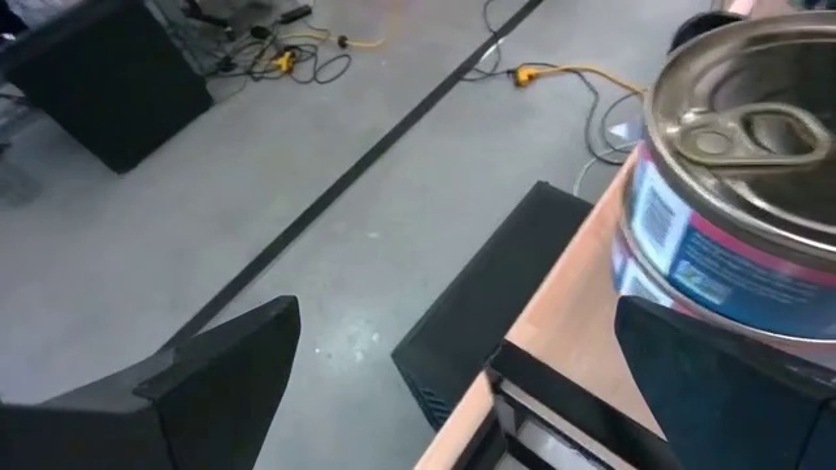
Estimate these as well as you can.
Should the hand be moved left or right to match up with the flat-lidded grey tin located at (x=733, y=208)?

Right.

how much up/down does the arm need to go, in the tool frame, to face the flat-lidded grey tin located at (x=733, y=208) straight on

0.029 metres up.

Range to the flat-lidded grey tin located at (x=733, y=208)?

0.095 metres.

